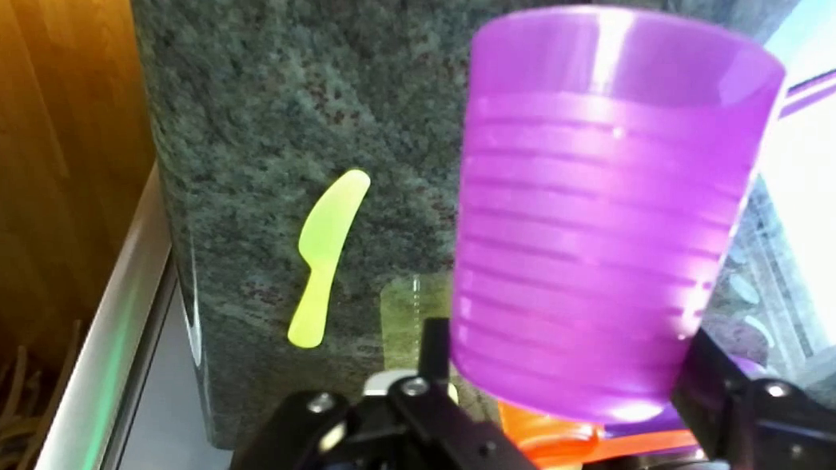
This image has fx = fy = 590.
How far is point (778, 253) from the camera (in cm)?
33.0
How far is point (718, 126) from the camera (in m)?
0.112
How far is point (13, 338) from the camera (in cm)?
238.1
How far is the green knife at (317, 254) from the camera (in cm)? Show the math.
Real span ≈ 2.3 cm
Edge pixels: (297, 249), (339, 261)
Span in the image = sqrt((339 - 297)^2 + (261 - 249)^2) = 44 px
Distance = focal length * real span / span in the image = 590 * 2.3 / 44 = 30.8 cm
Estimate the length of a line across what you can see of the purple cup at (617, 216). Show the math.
Real span ≈ 6.2 cm
Edge pixels: (461, 177), (729, 244)
Span in the image = sqrt((729 - 461)^2 + (244 - 177)^2) = 276 px
